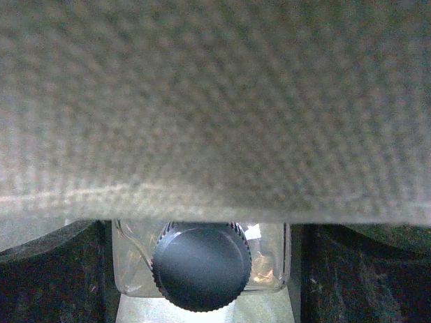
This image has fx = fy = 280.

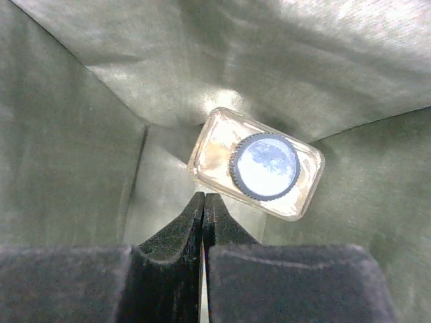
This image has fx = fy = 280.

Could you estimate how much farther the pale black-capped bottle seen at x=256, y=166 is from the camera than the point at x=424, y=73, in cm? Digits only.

3.9

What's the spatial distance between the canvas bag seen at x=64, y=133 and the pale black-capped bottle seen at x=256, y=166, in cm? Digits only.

11.6

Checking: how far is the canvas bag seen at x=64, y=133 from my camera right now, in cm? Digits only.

16.5

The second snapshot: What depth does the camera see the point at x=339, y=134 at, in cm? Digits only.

19.0

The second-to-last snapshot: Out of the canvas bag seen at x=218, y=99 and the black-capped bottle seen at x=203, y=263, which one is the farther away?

black-capped bottle

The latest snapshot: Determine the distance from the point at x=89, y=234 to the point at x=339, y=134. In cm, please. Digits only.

20.3

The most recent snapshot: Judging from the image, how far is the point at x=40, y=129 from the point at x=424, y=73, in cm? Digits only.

17.2

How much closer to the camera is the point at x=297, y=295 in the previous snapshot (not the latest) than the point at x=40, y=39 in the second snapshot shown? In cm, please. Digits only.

2.7

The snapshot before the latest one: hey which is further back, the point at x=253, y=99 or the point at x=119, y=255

point at x=119, y=255

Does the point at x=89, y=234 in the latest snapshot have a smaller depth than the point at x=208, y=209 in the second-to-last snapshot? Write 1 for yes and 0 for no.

0

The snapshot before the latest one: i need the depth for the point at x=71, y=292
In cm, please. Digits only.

7.7

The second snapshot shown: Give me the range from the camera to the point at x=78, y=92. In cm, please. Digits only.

17.5

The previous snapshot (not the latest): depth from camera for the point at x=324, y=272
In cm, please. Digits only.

7.9

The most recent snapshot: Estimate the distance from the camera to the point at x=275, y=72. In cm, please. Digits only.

14.5

